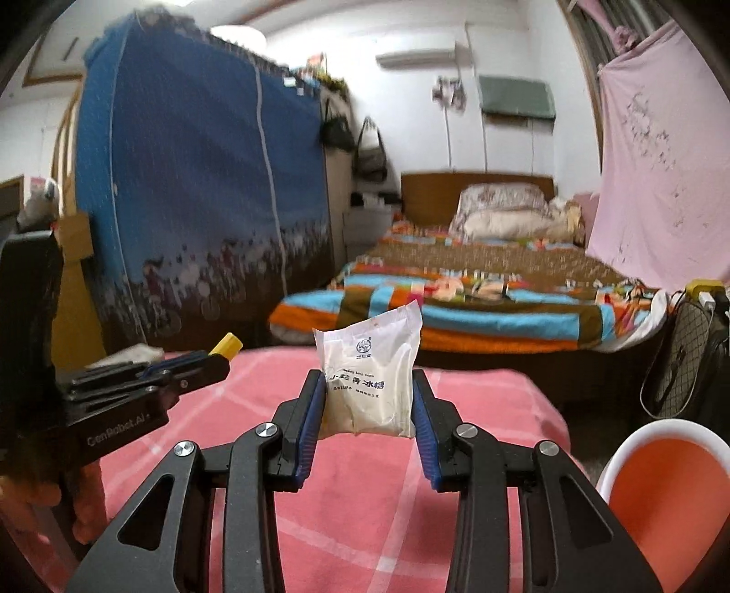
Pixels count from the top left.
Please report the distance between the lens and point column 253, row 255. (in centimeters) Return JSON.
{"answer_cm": 113.7}

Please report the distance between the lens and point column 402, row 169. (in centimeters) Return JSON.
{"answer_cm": 234.2}

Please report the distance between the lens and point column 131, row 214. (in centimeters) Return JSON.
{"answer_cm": 59.6}

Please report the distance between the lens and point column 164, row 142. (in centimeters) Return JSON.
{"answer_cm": 63.9}

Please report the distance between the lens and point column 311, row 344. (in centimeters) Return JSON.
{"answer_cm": 68.6}

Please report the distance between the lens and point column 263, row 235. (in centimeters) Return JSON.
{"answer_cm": 118.4}

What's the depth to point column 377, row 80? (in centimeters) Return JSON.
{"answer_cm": 205.9}

